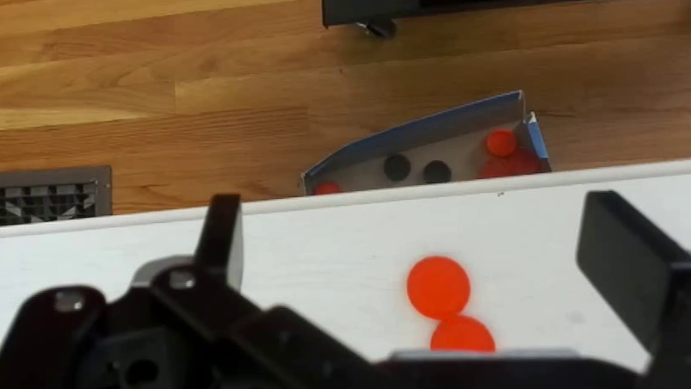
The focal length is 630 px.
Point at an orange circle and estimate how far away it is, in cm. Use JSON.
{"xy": [435, 276], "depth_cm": 32.1}
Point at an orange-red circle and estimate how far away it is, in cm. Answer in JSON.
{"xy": [501, 141], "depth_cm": 69.2}
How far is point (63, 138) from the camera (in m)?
1.113
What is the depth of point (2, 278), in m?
0.384
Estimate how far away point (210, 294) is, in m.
0.111
